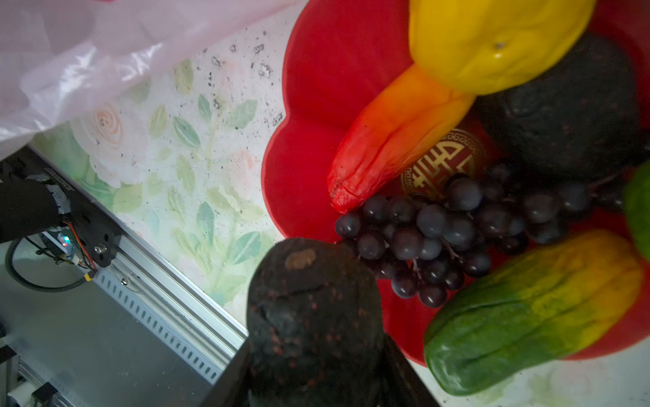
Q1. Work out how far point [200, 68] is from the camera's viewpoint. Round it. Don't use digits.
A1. Twenty centimetres

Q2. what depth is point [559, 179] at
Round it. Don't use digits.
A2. Thirteen centimetres

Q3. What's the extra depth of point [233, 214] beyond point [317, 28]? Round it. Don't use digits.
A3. Eleven centimetres

